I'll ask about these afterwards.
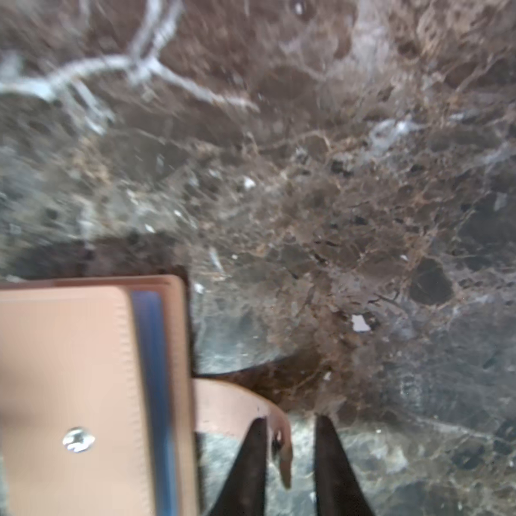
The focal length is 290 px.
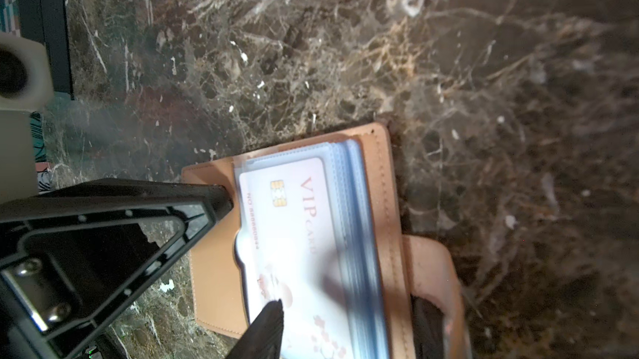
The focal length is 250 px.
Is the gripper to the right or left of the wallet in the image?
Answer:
Left
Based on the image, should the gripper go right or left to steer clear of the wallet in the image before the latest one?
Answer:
Right
